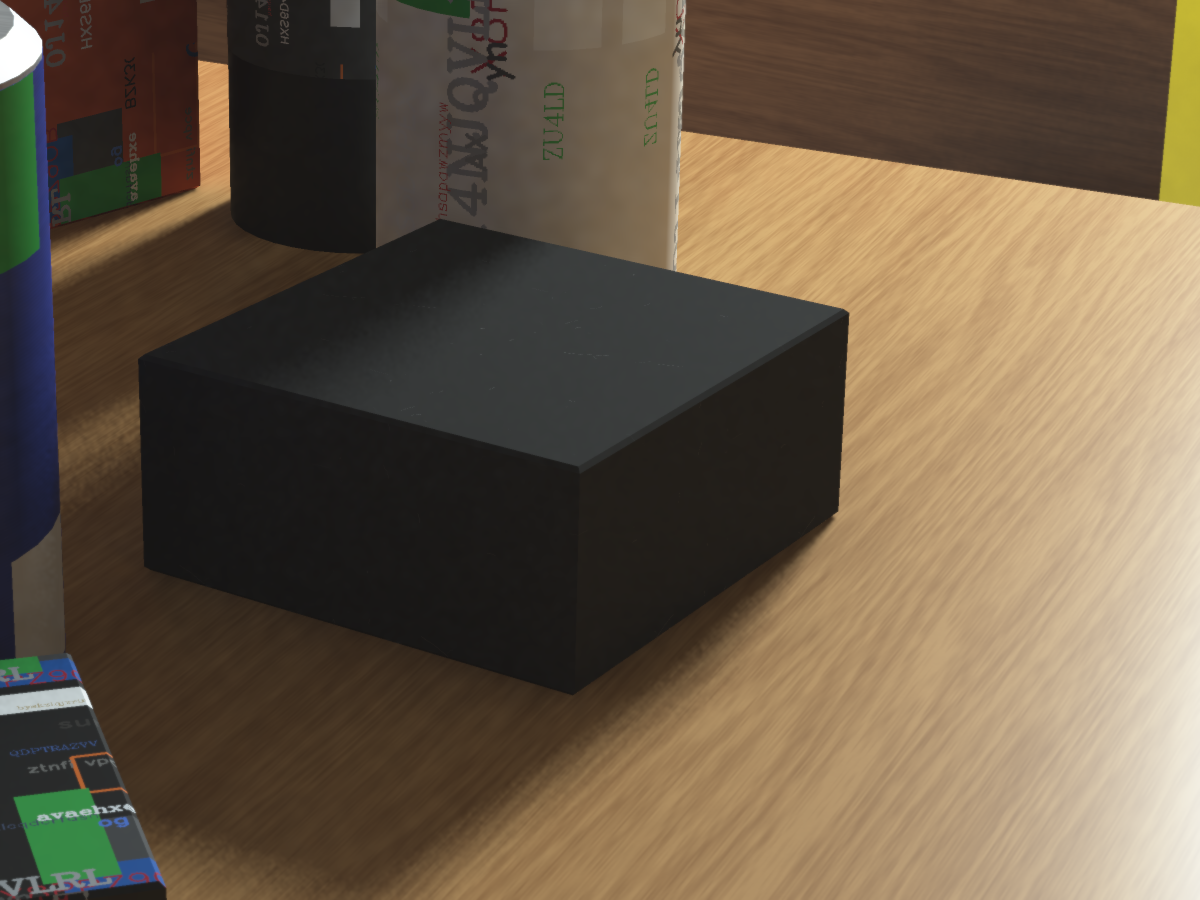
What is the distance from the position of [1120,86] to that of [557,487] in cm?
300.7

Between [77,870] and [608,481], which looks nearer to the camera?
[77,870]

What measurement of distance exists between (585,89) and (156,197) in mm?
153

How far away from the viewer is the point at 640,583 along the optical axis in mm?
568

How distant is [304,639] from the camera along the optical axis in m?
0.575

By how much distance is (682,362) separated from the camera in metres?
0.587

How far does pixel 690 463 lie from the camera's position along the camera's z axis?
0.574 metres

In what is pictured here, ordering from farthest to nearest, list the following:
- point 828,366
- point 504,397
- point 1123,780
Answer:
point 828,366
point 504,397
point 1123,780

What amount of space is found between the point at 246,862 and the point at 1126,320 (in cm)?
29.4

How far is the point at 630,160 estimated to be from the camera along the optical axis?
0.687 m

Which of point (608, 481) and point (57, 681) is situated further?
point (608, 481)

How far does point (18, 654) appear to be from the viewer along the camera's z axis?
1.756 feet

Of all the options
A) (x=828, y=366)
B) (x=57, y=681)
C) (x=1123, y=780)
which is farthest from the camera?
(x=828, y=366)

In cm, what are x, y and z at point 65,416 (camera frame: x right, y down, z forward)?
(-10.4, -0.7, 66.6)

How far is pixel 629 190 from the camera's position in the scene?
2.262 ft

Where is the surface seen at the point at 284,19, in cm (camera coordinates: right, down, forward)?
(-6.9, -9.4, 74.4)

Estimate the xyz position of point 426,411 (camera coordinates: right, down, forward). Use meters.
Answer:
(-0.029, -0.006, 0.563)

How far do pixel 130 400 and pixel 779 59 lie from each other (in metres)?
3.063

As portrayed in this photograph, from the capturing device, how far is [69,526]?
0.617m

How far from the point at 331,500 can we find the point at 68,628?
0.050 meters

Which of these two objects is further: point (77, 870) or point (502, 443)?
point (502, 443)

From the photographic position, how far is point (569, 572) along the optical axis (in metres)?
0.550
